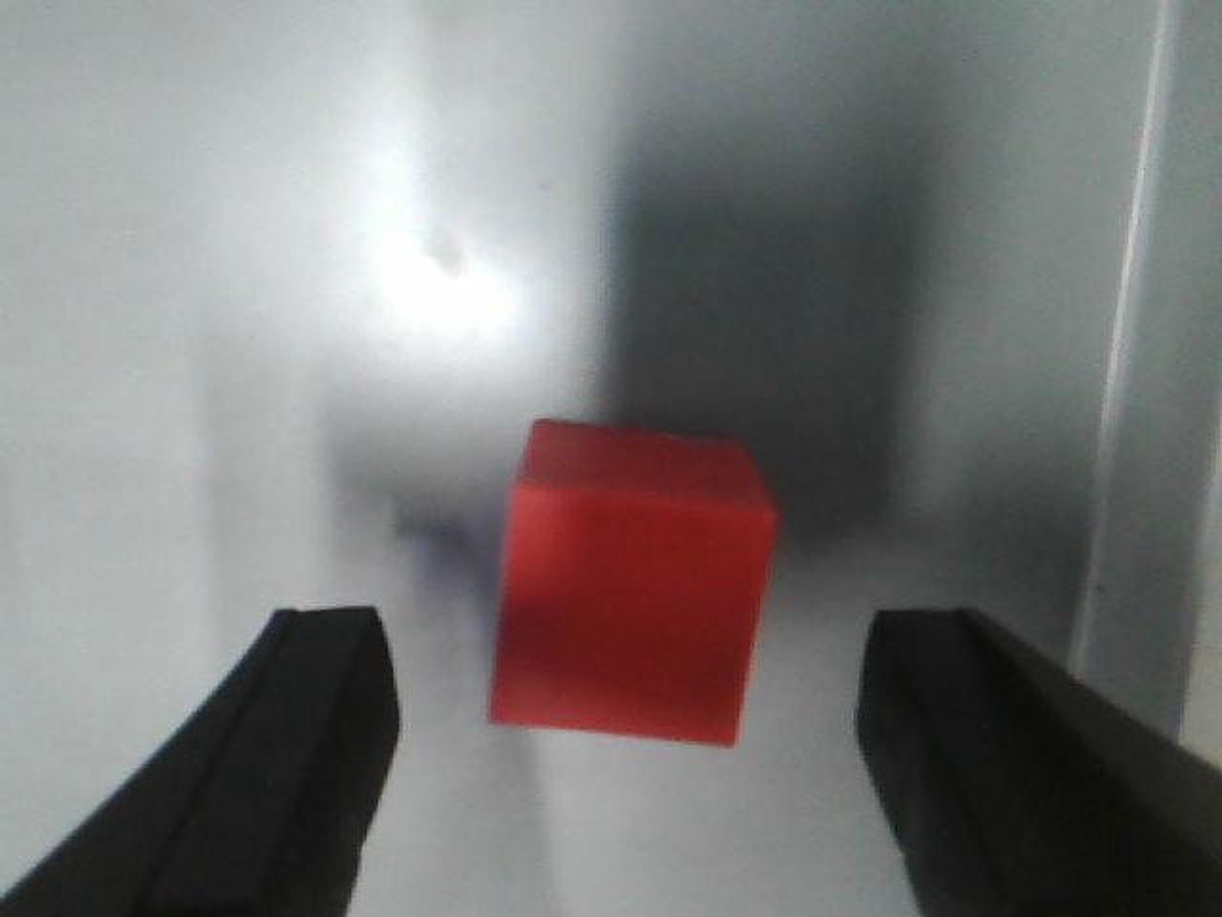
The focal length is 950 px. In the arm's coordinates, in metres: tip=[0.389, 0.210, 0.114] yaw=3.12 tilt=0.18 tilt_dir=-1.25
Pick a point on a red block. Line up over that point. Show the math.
Red block: at (638, 545)
Spot straight below the gripper: (614, 635)
Gap right in the picture: about 0.003 m
Gap up in the picture: about 0.013 m
Picture right, in the arm's axes = (cos(yaw), sin(yaw)) = (cos(3.12), sin(3.12)) = (-1.000, 0.022)
Picture up, in the arm's axes = (-sin(yaw), cos(yaw)) = (-0.022, -1.000)
Move = gap right * picture right + gap up * picture up = 0.003 * (-1.000, 0.022) + 0.013 * (-0.022, -1.000) = (-0.003, -0.013) m
Target = tip + move = (0.389, 0.210) + (-0.003, -0.013) = (0.386, 0.197) m
Length of the move = sqrt((-0.003)^2 + (-0.013)^2) = 0.013 m
Lined up before the move (within 0.02 m)? 0.013 < 0.02, so yes
